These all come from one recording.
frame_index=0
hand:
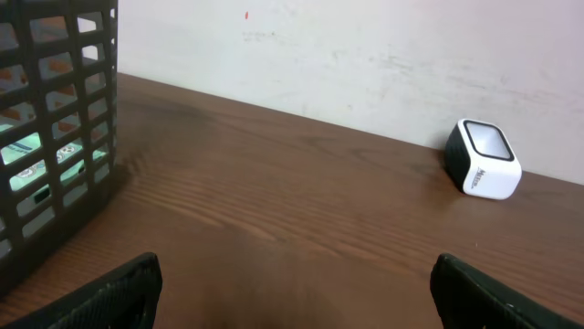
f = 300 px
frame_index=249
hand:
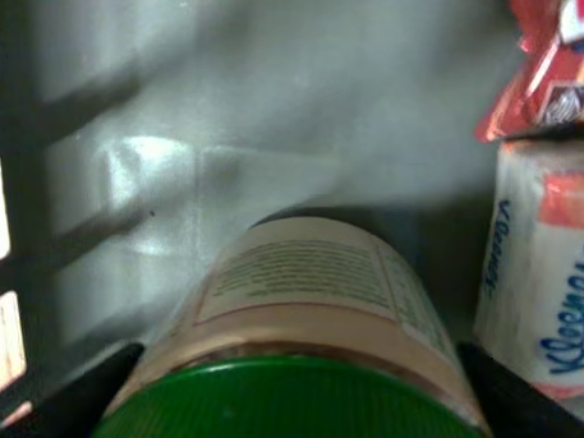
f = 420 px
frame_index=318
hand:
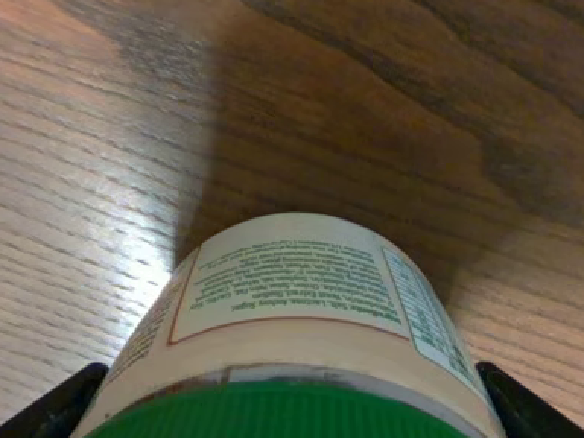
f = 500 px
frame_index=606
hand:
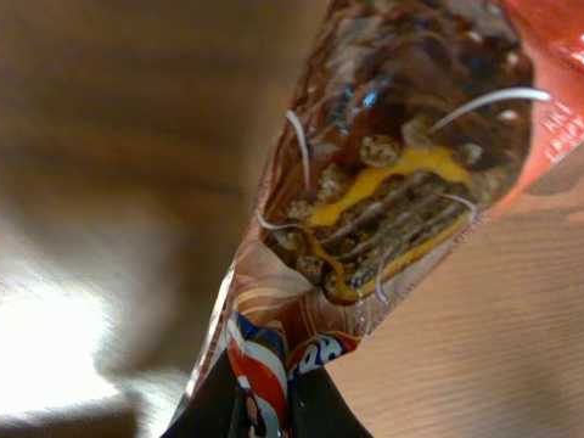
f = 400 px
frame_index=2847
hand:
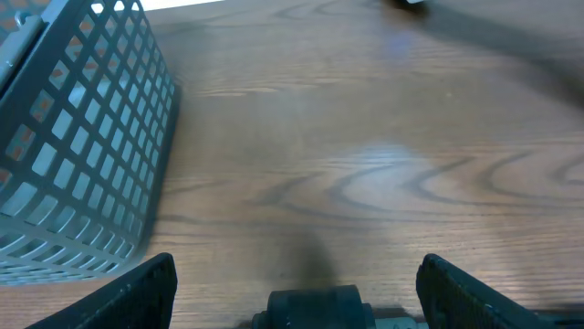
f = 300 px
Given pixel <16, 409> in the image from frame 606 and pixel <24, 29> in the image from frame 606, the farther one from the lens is pixel <16, 409> in the image from frame 606.
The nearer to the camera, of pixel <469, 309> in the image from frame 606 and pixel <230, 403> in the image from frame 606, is pixel <230, 403> in the image from frame 606.
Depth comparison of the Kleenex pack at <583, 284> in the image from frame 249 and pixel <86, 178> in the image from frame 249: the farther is pixel <86, 178> in the image from frame 249.
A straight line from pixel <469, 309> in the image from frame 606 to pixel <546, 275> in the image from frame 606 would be 5.5 cm long.
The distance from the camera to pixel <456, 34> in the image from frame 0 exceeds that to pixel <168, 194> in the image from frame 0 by 14.3 cm.
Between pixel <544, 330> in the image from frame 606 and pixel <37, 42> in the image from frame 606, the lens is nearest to pixel <37, 42> in the image from frame 606.
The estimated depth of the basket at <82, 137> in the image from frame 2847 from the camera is 27.4 cm.
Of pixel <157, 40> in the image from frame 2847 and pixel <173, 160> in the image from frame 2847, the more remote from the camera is pixel <157, 40> in the image from frame 2847.
